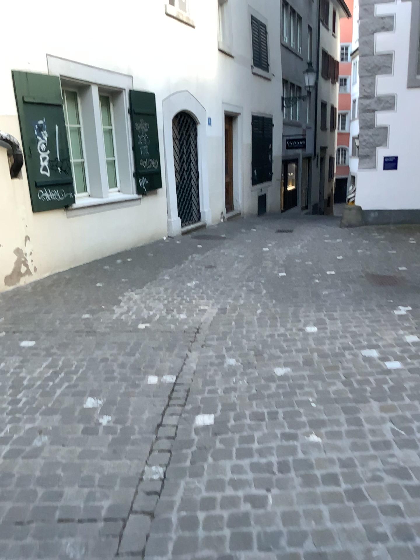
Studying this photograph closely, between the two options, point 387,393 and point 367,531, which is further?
point 387,393

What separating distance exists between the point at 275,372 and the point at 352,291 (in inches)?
80.4

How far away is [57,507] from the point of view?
1.95 meters

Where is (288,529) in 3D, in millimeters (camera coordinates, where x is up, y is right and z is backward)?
(-953, 297, -1732)

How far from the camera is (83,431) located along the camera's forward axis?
99.3 inches

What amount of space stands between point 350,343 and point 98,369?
183 centimetres

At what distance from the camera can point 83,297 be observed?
16.4 feet

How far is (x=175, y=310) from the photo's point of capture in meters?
4.58

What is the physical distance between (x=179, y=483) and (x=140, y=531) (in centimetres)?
31

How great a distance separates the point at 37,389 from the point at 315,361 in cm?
185

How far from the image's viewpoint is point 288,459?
2.16 metres

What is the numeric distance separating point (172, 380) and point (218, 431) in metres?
0.71

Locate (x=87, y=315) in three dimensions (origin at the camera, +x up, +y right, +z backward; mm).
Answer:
(-395, -1165, -4453)

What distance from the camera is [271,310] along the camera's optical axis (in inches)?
172

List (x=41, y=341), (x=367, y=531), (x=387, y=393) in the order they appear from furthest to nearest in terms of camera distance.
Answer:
(x=41, y=341), (x=387, y=393), (x=367, y=531)

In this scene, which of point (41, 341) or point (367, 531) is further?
point (41, 341)

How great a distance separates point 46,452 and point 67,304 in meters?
2.60

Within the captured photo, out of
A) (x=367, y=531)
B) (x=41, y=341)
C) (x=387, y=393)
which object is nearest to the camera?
(x=367, y=531)

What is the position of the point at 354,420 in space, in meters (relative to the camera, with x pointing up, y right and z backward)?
(-0.76, 0.76, -2.42)

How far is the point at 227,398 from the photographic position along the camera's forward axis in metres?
2.81

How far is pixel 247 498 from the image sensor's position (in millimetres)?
1924

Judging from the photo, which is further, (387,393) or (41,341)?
(41,341)

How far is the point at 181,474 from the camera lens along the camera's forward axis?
2131 mm
